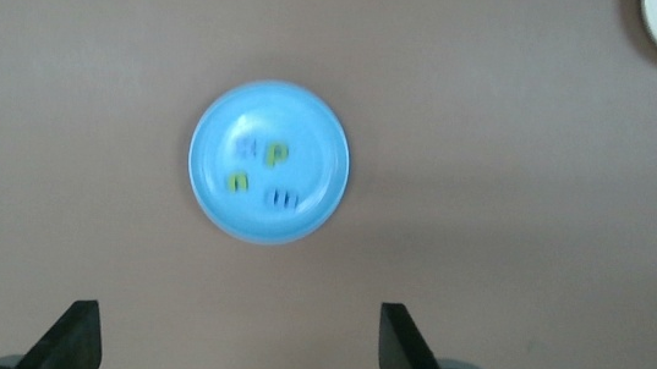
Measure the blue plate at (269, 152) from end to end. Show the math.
True size ≈ 20.3 cm
Edges: (261, 81), (277, 242)
Apparent size = √((277 - 261)² + (242 - 81)²) = 162 px
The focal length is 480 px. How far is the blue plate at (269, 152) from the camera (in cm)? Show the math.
Distance from the camera = focal length × true size / apparent size = 480 × 20.3 / 162 = 60.1 cm
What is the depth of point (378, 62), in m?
0.61
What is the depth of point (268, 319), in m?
0.63
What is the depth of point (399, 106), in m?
0.62
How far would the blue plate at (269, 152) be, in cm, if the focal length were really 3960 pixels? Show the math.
Distance from the camera = focal length × true size / apparent size = 3960 × 20.3 / 162 = 496.2 cm
